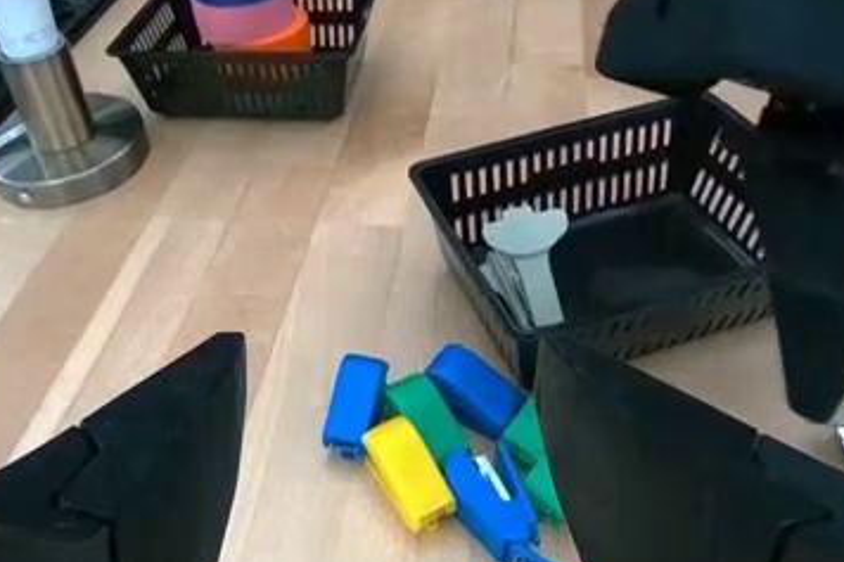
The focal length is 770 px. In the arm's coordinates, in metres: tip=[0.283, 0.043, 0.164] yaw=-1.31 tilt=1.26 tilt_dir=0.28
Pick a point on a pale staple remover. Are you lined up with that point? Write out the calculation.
Pale staple remover: pixel (525, 262)
Spot straight below the gripper: below the image
Gap right in the image: about 0.066 m
Gap up in the image: about 0.173 m
Image right, in the arm's axes = (cos(yaw), sin(yaw)) = (cos(-1.31), sin(-1.31)) = (0.258, -0.966)
Image up, in the arm's axes = (-sin(yaw), cos(yaw)) = (0.966, 0.258)
Move = gap right * image right + gap up * image up = 0.066 * (0.258, -0.966) + 0.173 * (0.966, 0.258) = (0.184, -0.019) m
Goal = tip + move = (0.283, 0.043) + (0.184, -0.019) = (0.467, 0.024) m
Length of the move = sqrt(0.184^2 + (-0.019)^2) = 0.185 m
Lined up (within 0.02 m)? 0.185 >= 0.02, so no
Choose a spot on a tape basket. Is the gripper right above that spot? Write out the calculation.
Tape basket: pixel (261, 36)
Spot straight below the gripper: below the image
Gap right in the image: about -0.053 m
Gap up in the image: about 0.368 m
Image right, in the arm's axes = (cos(yaw), sin(yaw)) = (cos(-1.31), sin(-1.31)) = (0.258, -0.966)
Image up, in the arm's axes = (-sin(yaw), cos(yaw)) = (0.966, 0.258)
Move = gap right * image right + gap up * image up = -0.053 * (0.258, -0.966) + 0.368 * (0.966, 0.258) = (0.342, 0.146) m
Goal = tip + move = (0.283, 0.043) + (0.342, 0.146) = (0.625, 0.189) m
Length of the move = sqrt(0.342^2 + 0.146^2) = 0.372 m
Lined up (within 0.02 m)? 0.372 >= 0.02, so no
